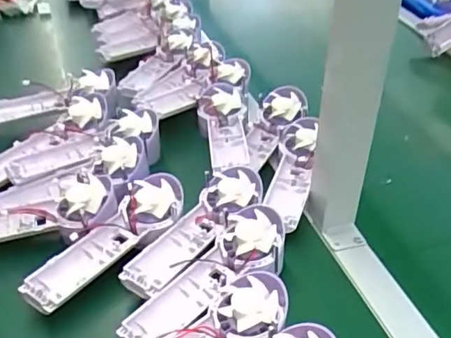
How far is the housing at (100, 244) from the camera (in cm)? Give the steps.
Edges: (35, 309), (178, 179)
Real span ~ 18.1 cm
Span in pixels = sqrt((178 - 35)**2 + (309 - 179)**2) = 193 px
Focal length ~ 530 px
Depth = focal length * real span / span in pixels = 530 * 18.1 / 193 = 49.7 cm
